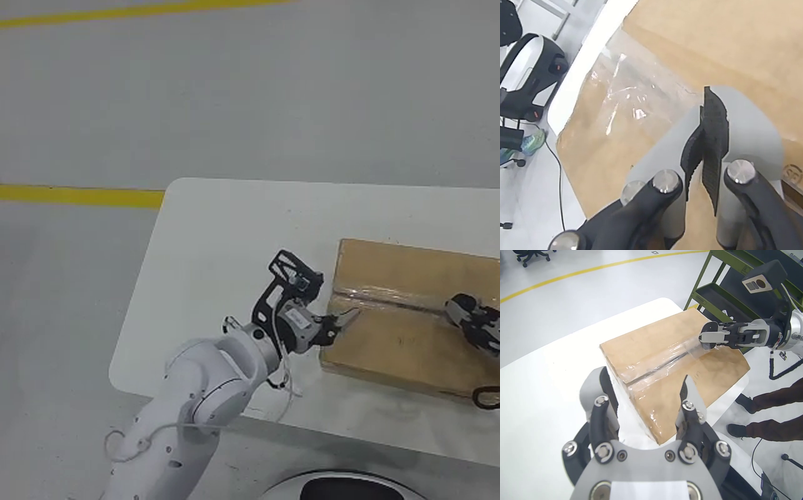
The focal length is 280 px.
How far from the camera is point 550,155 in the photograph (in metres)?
2.079

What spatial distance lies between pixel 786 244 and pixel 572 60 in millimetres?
2448

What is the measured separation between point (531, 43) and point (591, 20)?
48.8cm

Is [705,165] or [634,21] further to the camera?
[634,21]

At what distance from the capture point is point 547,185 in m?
1.993

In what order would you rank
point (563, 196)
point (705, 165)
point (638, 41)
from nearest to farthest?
point (705, 165) → point (638, 41) → point (563, 196)

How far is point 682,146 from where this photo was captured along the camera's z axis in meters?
0.105

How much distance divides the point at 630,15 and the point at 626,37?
0.028 m

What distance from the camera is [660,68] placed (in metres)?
0.216

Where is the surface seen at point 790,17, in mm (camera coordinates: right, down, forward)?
(77, -61, 144)

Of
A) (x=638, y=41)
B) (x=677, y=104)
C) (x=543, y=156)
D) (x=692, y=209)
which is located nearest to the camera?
(x=692, y=209)

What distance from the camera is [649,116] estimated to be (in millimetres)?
207

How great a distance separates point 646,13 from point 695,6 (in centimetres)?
6.3

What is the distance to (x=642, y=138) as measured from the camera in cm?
20.5

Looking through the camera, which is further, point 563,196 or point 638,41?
point 563,196

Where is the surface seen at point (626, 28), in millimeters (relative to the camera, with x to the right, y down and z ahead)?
(-26, -94, 277)

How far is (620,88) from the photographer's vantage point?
250mm

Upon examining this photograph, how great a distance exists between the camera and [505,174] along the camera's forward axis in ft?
8.252

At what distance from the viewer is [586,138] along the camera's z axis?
26.8cm

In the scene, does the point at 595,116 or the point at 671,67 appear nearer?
the point at 671,67

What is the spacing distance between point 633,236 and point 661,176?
2.0cm

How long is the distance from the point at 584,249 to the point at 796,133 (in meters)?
0.100

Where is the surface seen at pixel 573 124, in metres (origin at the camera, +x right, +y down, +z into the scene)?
(-0.078, 0.000, 0.296)
